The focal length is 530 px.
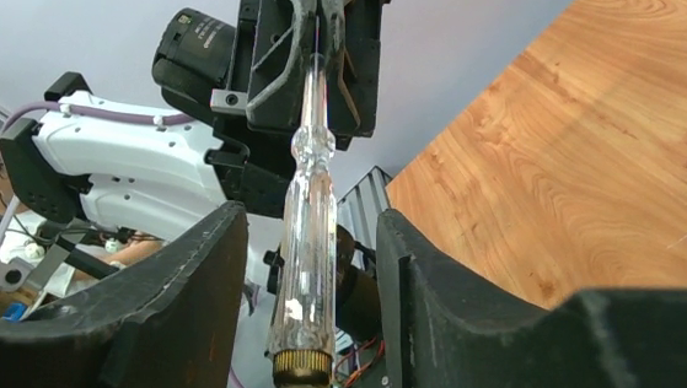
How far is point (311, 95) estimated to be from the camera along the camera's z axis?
16.8cm

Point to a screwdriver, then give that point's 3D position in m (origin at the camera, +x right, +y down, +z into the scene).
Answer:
(305, 215), at (-0.010, 0.005, 0.134)

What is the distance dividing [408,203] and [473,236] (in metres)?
0.158

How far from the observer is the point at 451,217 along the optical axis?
0.595 meters

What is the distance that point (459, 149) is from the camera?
2.193ft

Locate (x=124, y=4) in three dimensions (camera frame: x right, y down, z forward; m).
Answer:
(-0.294, -0.255, 0.680)

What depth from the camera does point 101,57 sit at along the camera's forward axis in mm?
715

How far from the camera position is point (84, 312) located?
0.071 metres

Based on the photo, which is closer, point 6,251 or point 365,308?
point 365,308

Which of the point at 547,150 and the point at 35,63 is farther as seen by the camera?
the point at 35,63

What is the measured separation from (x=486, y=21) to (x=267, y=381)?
563mm

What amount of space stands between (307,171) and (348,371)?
0.458 metres

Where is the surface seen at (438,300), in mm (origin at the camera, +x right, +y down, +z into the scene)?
(14, 16, 80)

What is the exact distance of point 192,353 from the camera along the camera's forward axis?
8.6cm

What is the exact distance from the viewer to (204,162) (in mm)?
390

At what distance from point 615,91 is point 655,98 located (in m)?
0.051

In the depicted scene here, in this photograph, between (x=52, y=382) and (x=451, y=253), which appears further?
(x=451, y=253)

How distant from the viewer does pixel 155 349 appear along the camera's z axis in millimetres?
68
